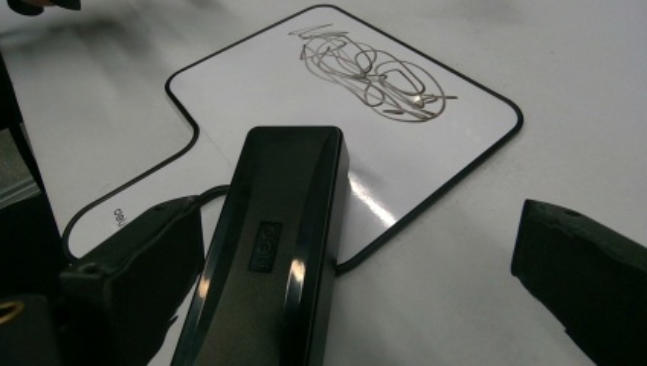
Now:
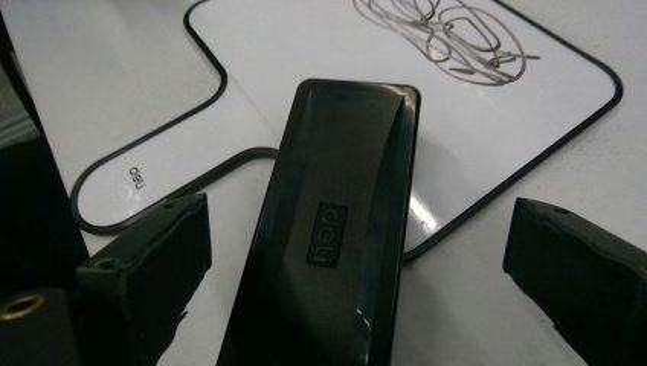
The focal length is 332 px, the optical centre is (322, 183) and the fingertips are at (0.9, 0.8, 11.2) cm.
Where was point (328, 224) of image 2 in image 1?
[266, 238]
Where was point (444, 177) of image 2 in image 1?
[376, 199]
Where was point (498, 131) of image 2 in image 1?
[422, 159]
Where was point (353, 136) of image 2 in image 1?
[288, 168]
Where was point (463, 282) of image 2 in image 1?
[393, 286]
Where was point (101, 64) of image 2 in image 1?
[95, 126]
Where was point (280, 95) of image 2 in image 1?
[239, 142]
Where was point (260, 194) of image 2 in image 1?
[215, 220]
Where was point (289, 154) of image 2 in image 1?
[238, 186]
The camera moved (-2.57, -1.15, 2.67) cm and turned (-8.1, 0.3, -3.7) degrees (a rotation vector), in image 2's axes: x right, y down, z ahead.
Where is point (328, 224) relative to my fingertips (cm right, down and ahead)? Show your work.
Match in image 1: (266, 238)
Lens distortion: small
Without the rotation = (266, 238) rotated by (8.1, -0.3, 3.7) degrees = (263, 187)
Disparity in x = 263 − 328 = -65 px
Pixels from centre = 263 − 322 = -59 px
Depth = (focal length × move right − pixels from centre × move ahead) / disparity = (332 × (-2.57) − (-59) × 2.67) / (-65) = (-853.24 − (-157.53)) / (-65) = -695.71 / (-65) = 10.7 cm
Right of the camera = (x − centre x) × depth / focal length = (328 − 322) × 10.7 / 332 = 0.2 cm
Down from the camera = (y − centre y) × depth / focal length = (224 − 183) × 10.7 / 332 = 1.3 cm
From the fingertips = (right, down, depth) − fingertips = (0.2, 1.3, 10.7) − (0.9, 0.8, 11.2) = (-0.7, 0.5, -0.5) cm
Between the fingers? yes
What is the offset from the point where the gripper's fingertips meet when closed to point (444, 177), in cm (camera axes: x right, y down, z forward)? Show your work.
Match in image 1: (376, 199)
Lens distortion: small
Without the rotation = (376, 199) rotated by (8.1, -0.3, 3.7) degrees = (375, 155)
Disparity in x = 375 − 444 = -69 px
Pixels from centre = 375 − 322 = 53 px
Depth = (focal length × move right − pixels from centre × move ahead) / disparity = (332 × (-2.57) − 53 × 2.67) / (-69) = (-853.24 − 141.51) / (-69) = -994.75 / (-69) = 14.4 cm
Right of the camera = (x − centre x) × depth / focal length = (444 − 322) × 14.4 / 332 = 5.3 cm
Down from the camera = (y − centre y) × depth / focal length = (177 − 183) × 14.4 / 332 = -0.3 cm
From the fingertips = (right, down, depth) − fingertips = (5.3, -0.3, 14.4) − (0.9, 0.8, 11.2) = (4.4, -1.1, 3.2) cm
Between the fingers? no
